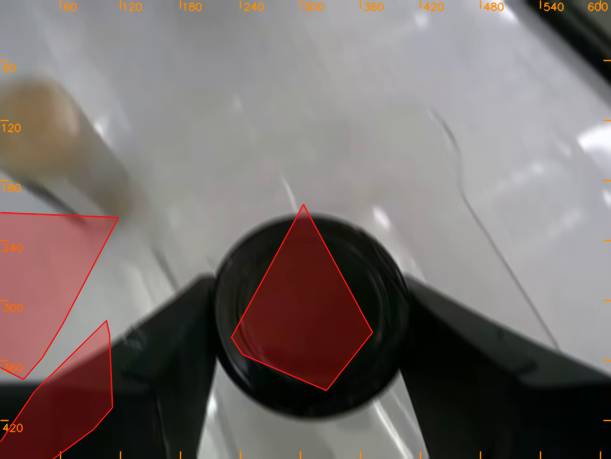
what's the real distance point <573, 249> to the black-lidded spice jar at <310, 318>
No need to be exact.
around 0.31 m
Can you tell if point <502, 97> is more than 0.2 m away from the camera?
yes
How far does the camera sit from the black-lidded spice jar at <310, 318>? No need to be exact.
around 0.09 m
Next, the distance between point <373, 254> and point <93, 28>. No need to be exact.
around 0.42 m
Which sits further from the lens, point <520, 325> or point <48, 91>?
point <520, 325>
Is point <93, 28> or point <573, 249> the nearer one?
point <573, 249>
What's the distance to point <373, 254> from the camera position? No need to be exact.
around 0.10 m
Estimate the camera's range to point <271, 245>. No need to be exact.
around 0.09 m
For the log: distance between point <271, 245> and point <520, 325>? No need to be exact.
around 0.27 m
